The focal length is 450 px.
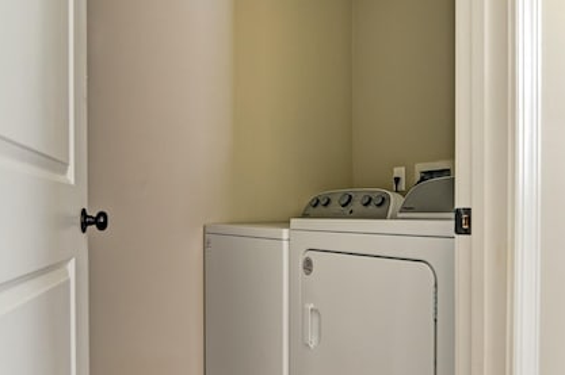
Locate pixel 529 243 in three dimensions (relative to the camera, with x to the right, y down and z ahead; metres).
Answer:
(0.48, 0.11, 0.81)

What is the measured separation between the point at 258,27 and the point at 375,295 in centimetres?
163

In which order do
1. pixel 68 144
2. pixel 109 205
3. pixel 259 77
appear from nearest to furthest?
pixel 68 144
pixel 109 205
pixel 259 77

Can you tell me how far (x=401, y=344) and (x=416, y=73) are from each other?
5.17ft

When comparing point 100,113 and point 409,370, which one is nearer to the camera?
point 409,370

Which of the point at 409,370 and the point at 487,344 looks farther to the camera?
the point at 409,370

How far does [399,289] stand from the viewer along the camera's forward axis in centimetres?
116

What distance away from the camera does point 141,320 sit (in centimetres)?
199

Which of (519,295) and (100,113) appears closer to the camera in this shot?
(519,295)

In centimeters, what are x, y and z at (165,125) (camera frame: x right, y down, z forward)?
(-50, -27, 210)

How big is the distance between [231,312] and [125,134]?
2.84ft

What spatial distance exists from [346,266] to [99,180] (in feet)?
3.71

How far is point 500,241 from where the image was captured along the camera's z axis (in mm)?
826

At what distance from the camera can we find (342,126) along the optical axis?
105 inches

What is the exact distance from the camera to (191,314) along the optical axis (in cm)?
211

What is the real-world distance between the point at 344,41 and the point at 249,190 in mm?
1097

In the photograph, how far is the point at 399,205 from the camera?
1.62 m

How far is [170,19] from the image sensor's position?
213 cm

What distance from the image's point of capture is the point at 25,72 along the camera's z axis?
71 centimetres

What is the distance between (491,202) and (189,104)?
1601mm

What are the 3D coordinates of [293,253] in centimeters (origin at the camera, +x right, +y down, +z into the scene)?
(4, 23, 157)

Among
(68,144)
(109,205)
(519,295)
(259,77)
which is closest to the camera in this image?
(519,295)

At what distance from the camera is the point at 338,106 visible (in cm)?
264
